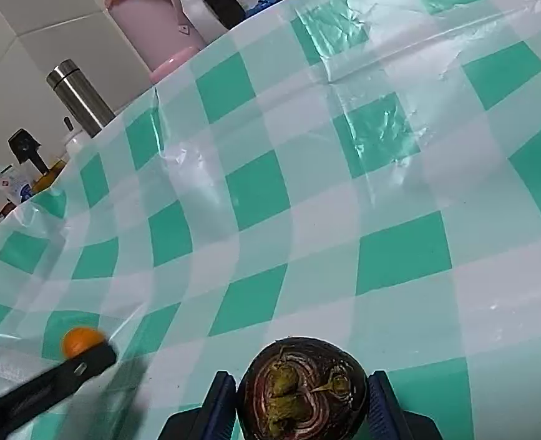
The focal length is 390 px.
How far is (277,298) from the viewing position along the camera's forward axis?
24.6 centimetres

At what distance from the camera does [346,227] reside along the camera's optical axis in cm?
26.8

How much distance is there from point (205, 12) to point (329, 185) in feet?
2.62

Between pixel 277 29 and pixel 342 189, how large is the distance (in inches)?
6.65

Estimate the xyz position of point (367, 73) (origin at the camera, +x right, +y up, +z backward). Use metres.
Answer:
(0.076, 0.122, -0.289)

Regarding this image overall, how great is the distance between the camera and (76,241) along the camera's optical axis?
0.45m

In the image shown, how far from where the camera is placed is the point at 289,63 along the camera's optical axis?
0.32 m

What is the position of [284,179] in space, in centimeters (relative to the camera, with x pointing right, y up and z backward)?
(1.2, 3.4, -32.1)

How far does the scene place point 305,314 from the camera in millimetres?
216

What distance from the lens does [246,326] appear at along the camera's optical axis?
0.790 ft

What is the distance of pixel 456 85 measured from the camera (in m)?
0.25

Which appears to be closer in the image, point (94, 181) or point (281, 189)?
point (281, 189)

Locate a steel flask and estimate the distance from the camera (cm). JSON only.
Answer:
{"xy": [77, 92], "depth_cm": 63.1}

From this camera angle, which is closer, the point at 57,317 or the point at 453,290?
the point at 453,290

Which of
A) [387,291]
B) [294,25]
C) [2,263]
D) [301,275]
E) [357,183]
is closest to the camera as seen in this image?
[387,291]

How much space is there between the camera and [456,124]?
0.24 metres

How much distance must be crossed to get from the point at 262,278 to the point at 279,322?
5.9cm

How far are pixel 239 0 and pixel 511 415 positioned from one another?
1.10 metres

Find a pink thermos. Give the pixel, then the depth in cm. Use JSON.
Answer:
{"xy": [150, 11], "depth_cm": 66.9}
